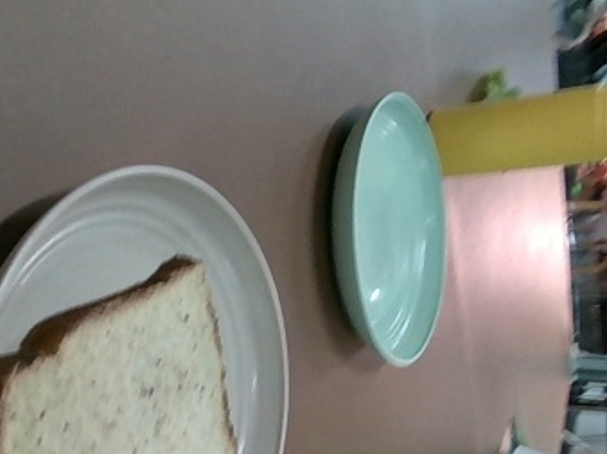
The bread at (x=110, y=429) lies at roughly 25.6 cm from the camera.
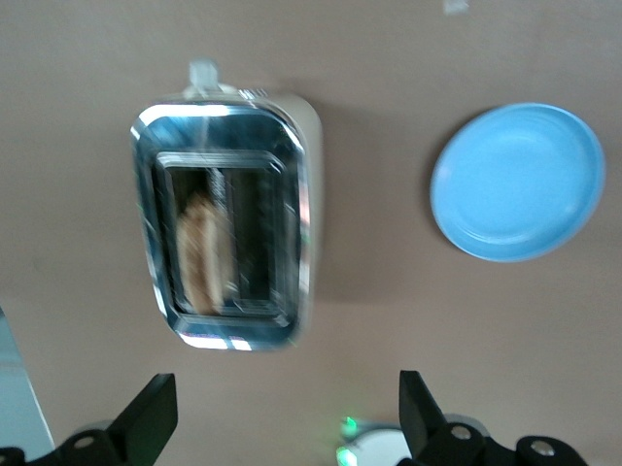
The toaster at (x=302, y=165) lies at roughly 31.5 cm from the camera.
